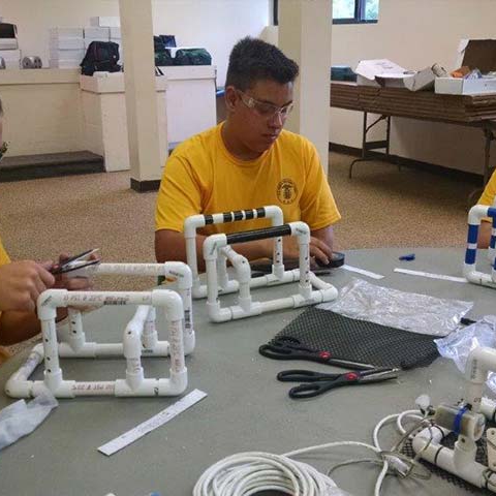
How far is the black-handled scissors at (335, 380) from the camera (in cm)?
110.7
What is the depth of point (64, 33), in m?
6.348
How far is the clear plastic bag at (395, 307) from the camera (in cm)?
139.5
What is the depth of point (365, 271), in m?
1.640
